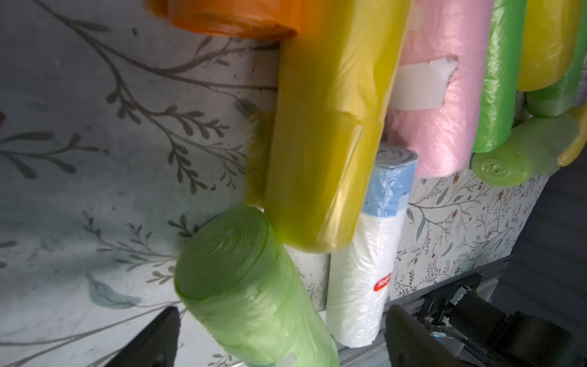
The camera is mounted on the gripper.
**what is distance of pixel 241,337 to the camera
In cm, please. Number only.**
9.3

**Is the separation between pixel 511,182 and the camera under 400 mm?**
yes

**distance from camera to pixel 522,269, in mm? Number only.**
578

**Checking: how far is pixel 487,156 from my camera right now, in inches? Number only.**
10.1

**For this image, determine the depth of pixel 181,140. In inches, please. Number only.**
4.0

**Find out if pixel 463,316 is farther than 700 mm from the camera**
no

